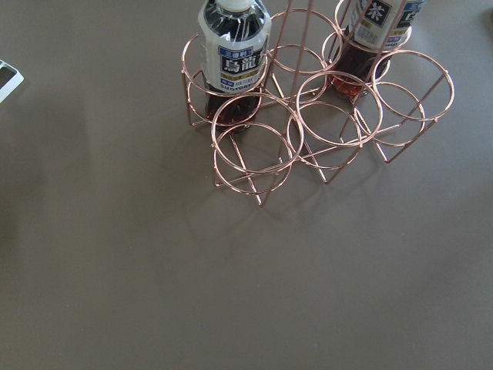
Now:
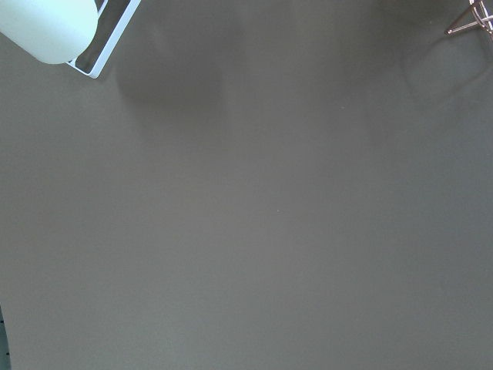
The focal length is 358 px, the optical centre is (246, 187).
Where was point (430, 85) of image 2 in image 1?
[207, 227]
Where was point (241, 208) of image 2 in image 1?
[20, 355]
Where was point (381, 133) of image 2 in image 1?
[165, 270]
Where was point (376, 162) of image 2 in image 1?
[160, 298]
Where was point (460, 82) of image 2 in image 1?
[231, 224]
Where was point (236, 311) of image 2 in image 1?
out of view
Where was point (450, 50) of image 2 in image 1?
[222, 199]
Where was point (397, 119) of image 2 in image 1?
[179, 257]
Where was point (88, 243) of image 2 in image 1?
out of view
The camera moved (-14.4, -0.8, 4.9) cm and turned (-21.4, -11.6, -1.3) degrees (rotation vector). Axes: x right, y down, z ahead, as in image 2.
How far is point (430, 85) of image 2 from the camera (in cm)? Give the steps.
In image 1: (207, 227)
Lens distortion: small
With the camera's turn undone = (207, 227) rotated by (21.4, 11.6, 1.3) degrees = (281, 90)
Parallax in x = 281 - 430 = -149 px
Pixels from centre = 281 - 246 = 35 px
Depth = (focal length * move right - pixels from centre * move ahead) / parallax = (358 * (-14.4) - 35 * 4.9) / (-149) = (-5155.2 - 171.5) / (-149) = -5326.7 / (-149) = 35.7 cm
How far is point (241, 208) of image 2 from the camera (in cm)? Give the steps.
In image 1: (20, 355)
Lens distortion: small
With the camera's turn undone = (20, 355) rotated by (21.4, 11.6, 1.3) degrees = (124, 199)
Parallax in x = 124 - 241 = -117 px
Pixels from centre = 124 - 246 = -122 px
Depth = (focal length * move right - pixels from centre * move ahead) / parallax = (358 * (-14.4) - (-122) * 4.9) / (-117) = (-5155.2 - (-597.8)) / (-117) = -4557.4 / (-117) = 39.0 cm
